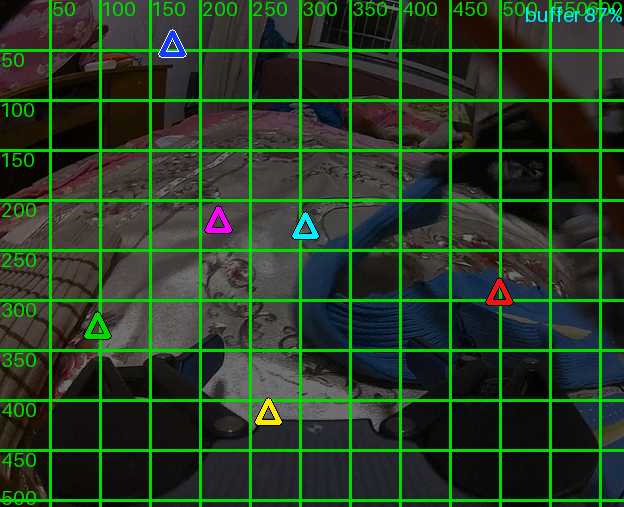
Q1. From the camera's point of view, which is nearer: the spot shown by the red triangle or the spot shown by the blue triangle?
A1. the spot shown by the red triangle

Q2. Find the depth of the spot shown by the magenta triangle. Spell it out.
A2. three hundred thirty millimetres

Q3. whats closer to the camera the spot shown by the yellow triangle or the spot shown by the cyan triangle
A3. the spot shown by the yellow triangle

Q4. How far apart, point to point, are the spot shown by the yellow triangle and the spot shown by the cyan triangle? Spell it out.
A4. two hundred twenty-six millimetres

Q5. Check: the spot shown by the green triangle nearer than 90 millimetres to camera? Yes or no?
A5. no

